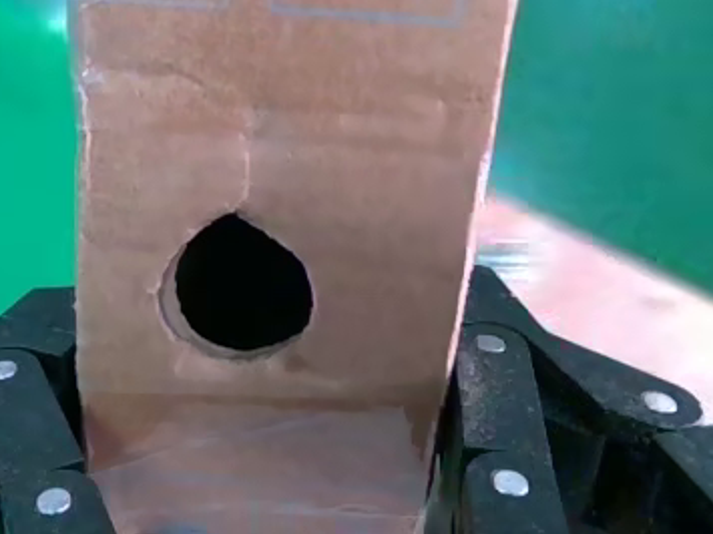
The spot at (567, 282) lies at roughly 58 centimeters from the camera.
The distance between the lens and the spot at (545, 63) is 62 centimeters.
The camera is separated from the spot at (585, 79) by 62 centimeters.
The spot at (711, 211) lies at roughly 60 centimeters from the camera.
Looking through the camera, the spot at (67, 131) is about 58 centimeters away.
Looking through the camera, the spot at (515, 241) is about 58 centimeters away.
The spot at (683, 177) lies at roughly 61 centimeters from the camera.
